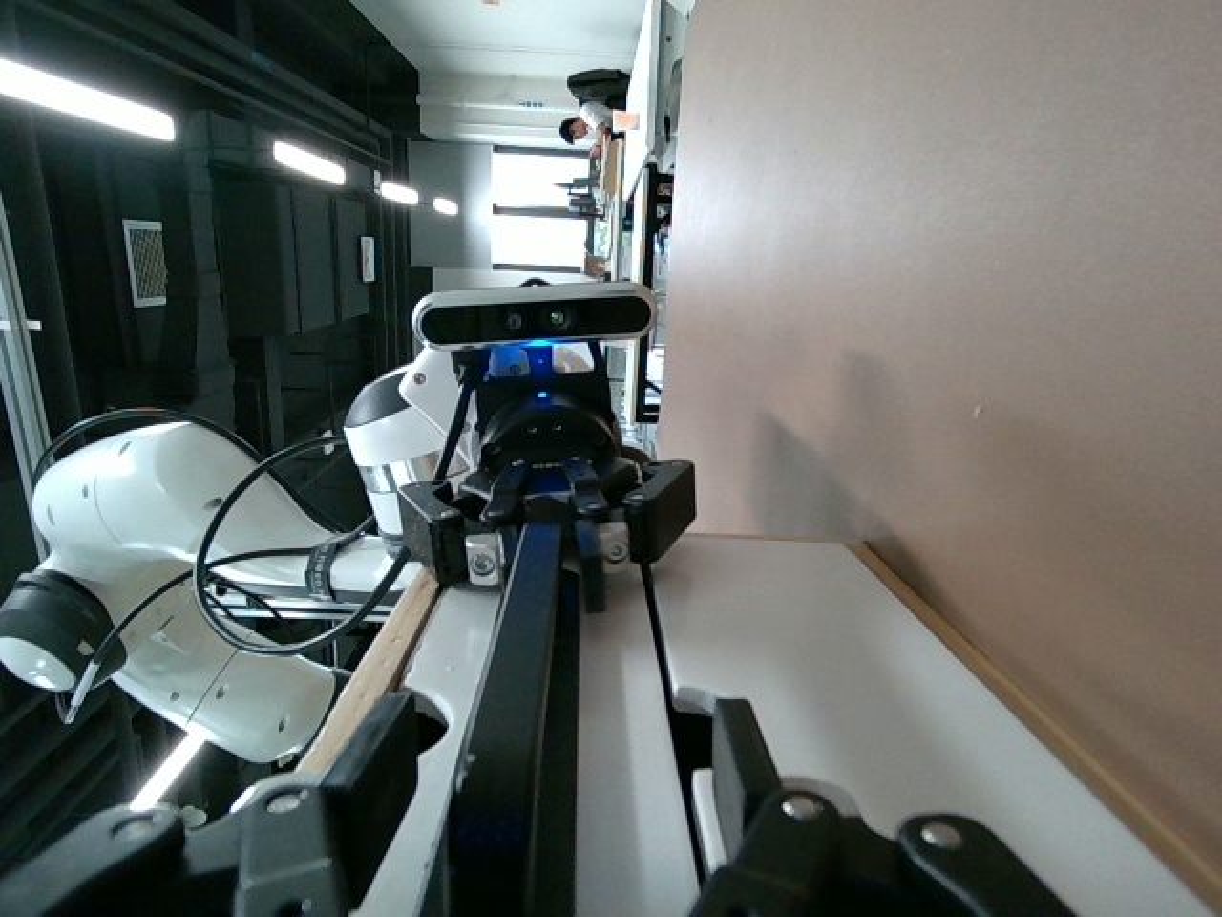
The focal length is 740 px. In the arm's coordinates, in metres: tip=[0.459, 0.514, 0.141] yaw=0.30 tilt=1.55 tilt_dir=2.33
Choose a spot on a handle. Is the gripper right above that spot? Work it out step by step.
Handle: at (518, 688)
Going straight down, the gripper lands at: (1198, 741)
Gap right in the picture ≈ 0.015 m (as if seen from straight overhead; perspective puts the point's pixel left of the landing spot)
Gap up in the picture ≈ 0.000 m
Picture right, in the arm's axes = (cos(yaw), sin(yaw)) = (cos(0.30), sin(0.30)) = (0.955, 0.296)
Picture up, in the arm's axes = (-sin(yaw), cos(yaw)) = (-0.296, 0.955)
Move = gap right × picture right + gap up × picture up = 0.015 × (0.955, 0.296) + 0.000 × (-0.296, 0.955) = (0.014, 0.004) m
New position = tip + move = (0.459, 0.514) + (0.014, 0.004) = (0.473, 0.518) m
Length of the move = √(0.014² + 0.004²) = 0.015 m
Lined up (within 0.02 m)? 0.015 < 0.02, so yes
